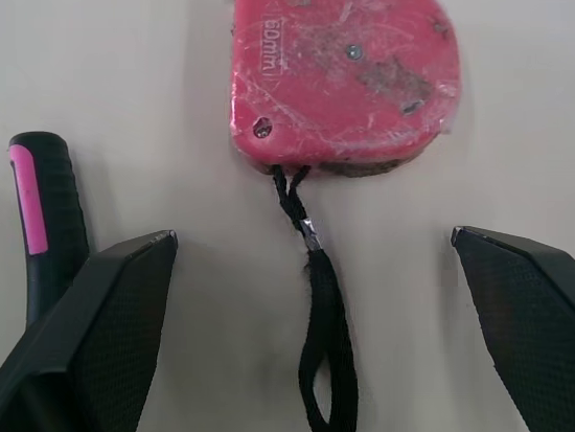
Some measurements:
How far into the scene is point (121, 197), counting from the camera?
10 centimeters.
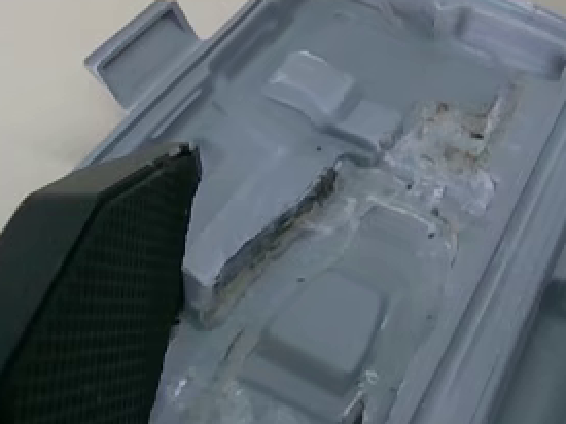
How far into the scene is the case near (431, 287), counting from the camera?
23 centimeters.
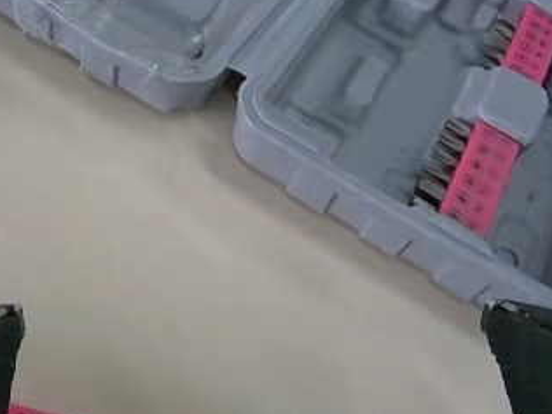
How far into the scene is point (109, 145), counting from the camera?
21 centimeters.
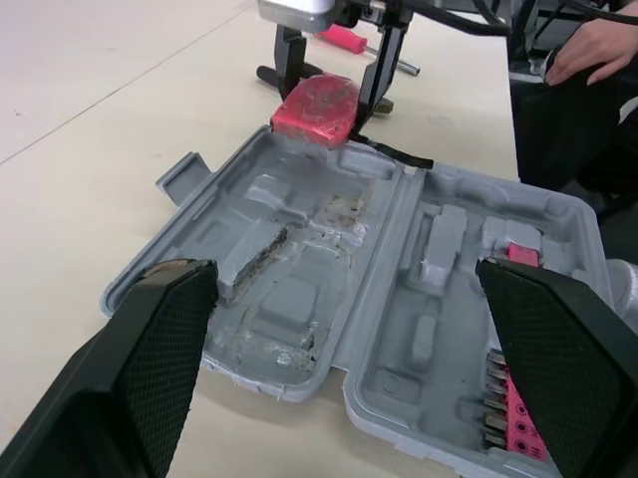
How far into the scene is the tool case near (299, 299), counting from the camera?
21 centimeters.
